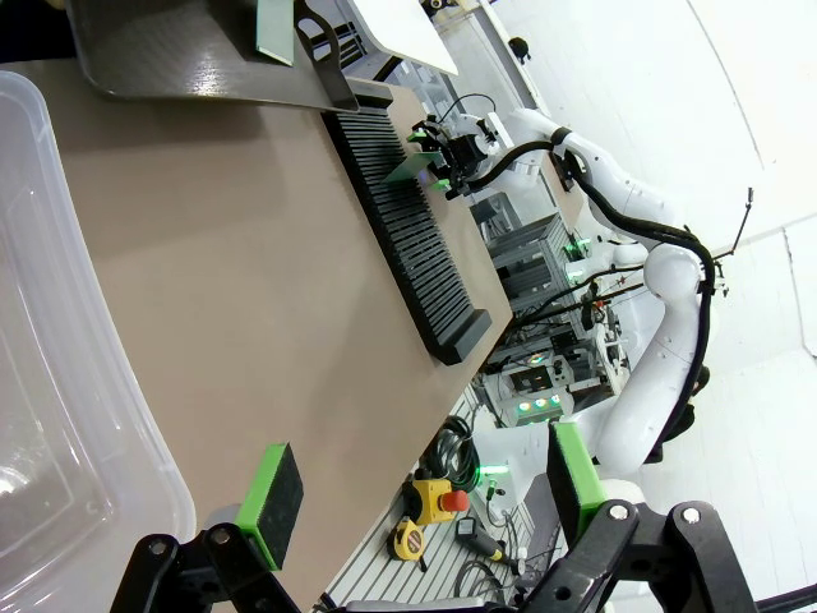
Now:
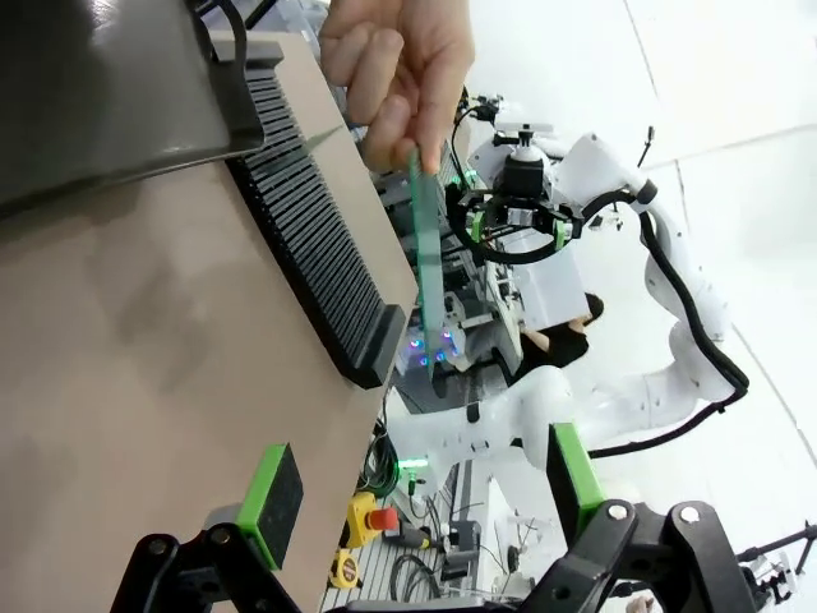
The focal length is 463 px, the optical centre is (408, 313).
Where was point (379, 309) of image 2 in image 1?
[468, 310]
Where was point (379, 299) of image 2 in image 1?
[469, 303]
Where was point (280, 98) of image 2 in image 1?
[390, 131]
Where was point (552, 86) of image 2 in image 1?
[661, 156]
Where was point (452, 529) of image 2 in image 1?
[530, 556]
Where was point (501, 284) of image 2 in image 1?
[609, 346]
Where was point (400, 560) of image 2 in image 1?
[469, 563]
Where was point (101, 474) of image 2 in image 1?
[218, 333]
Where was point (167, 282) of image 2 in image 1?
[292, 233]
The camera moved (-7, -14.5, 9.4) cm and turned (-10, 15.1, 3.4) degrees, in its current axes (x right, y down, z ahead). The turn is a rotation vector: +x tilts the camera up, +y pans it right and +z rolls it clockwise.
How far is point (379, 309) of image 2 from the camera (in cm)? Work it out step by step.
Match in image 1: (468, 310)
Lens distortion: small
Corrected for the turn = (468, 310) rotated by (10, -15.1, -3.4) degrees = (342, 228)
Parallax in y = 228 - 309 = -81 px
Pixels from centre = 228 - 313 = -85 px
Depth = (focal length * move down - pixels from centre * move ahead) / parallax = (463 * (-14.5) - (-85) * 9.4) / (-81) = (-6713.5 - (-799)) / (-81) = -5914.5 / (-81) = 73.0 cm
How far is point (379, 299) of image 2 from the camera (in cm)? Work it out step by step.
Match in image 1: (469, 303)
Lens distortion: small
Corrected for the turn = (469, 303) rotated by (10, -15.1, -3.4) degrees = (343, 221)
Parallax in y = 221 - 299 = -78 px
Pixels from centre = 221 - 313 = -92 px
Depth = (focal length * move down - pixels from centre * move ahead) / parallax = (463 * (-14.5) - (-92) * 9.4) / (-78) = (-6713.5 - (-864.8)) / (-78) = -5848.7 / (-78) = 75.0 cm
